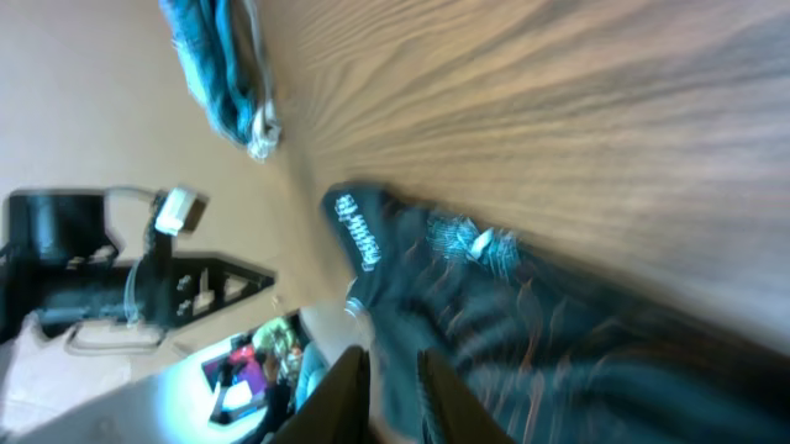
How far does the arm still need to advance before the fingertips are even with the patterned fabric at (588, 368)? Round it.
about 3 centimeters

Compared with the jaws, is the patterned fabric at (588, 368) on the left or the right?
right

